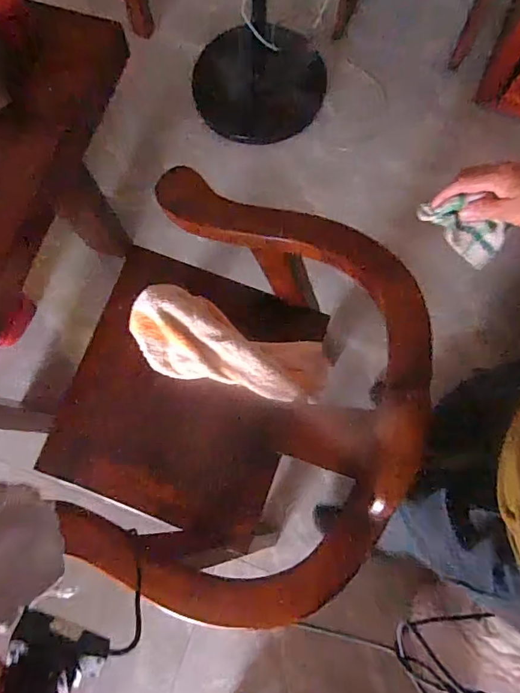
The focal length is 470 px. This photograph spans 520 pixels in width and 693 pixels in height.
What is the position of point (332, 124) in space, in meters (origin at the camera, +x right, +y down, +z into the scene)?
(0.259, -0.820, 1.766)

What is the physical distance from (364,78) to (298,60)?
24.7 cm

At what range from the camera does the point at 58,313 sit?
1.387 m

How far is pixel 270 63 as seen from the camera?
173.1cm

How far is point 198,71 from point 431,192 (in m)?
0.927

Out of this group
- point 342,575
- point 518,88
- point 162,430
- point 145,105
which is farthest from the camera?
point 145,105

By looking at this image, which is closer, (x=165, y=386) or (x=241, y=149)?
(x=165, y=386)

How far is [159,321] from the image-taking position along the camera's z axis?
850 millimetres

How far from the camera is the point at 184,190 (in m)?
0.707

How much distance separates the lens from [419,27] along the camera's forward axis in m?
1.680

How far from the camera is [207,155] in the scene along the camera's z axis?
1.584m

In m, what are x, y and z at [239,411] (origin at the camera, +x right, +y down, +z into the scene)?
(-0.049, 0.145, 1.032)

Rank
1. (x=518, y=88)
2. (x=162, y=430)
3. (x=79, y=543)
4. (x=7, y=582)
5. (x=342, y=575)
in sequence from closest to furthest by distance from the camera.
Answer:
(x=7, y=582), (x=342, y=575), (x=79, y=543), (x=162, y=430), (x=518, y=88)

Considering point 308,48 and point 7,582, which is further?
point 308,48

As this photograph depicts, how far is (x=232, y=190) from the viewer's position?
5.245 feet

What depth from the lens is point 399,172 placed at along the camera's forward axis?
5.245ft

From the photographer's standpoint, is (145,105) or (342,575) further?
(145,105)

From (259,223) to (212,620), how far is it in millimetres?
518

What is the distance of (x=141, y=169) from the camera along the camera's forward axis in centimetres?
161.4

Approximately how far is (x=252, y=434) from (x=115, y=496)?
0.308 meters

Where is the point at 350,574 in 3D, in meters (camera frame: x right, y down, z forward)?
(0.101, 0.262, 0.545)

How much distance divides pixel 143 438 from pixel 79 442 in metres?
0.125

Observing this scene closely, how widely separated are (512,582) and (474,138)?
1.511 m
